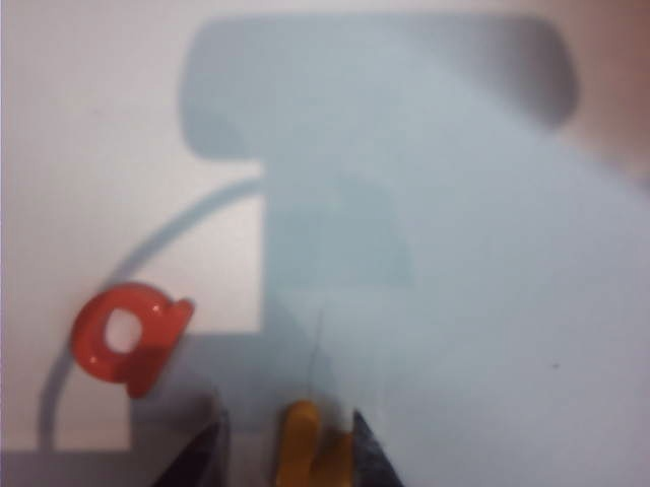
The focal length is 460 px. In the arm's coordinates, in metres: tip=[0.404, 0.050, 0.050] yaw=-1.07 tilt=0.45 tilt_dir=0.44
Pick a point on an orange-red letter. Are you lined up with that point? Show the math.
Orange-red letter: at (127, 336)
Where the gripper would land: (292, 394)
Gap right in the picture ≈ -0.037 m
Gap up in the picture ≈ 0.014 m
Picture right, in the arm's axes = (cos(yaw), sin(yaw)) = (cos(-1.07), sin(-1.07)) = (0.480, -0.877)
Picture up, in the arm's axes = (-sin(yaw), cos(yaw)) = (0.877, 0.480)
Move = gap right × picture right + gap up × picture up = -0.037 × (0.480, -0.877) + 0.014 × (0.877, 0.480) = (-0.005, 0.039) m
New position = tip + move = (0.404, 0.050) + (-0.005, 0.039) = (0.399, 0.089) m
Distance to move = √((-0.005)² + 0.039²) = 0.039 m
Lined up (within 0.02 m)? 0.039 ≥ 0.02, so no
